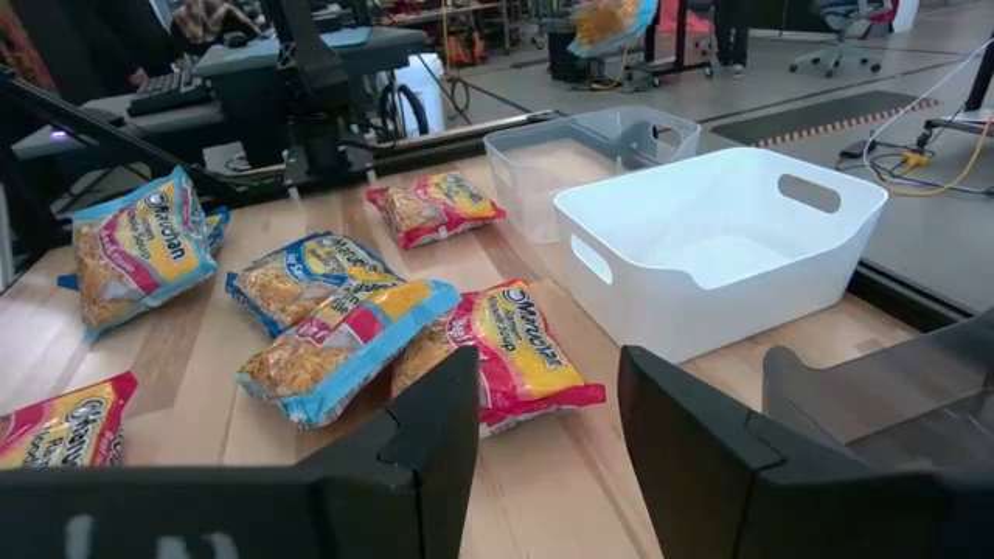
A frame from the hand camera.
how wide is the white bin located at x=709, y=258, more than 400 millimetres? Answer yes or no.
no

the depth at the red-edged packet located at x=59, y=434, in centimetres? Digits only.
28.5

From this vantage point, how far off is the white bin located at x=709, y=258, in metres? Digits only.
0.432

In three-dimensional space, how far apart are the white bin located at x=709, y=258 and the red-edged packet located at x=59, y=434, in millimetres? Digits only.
470

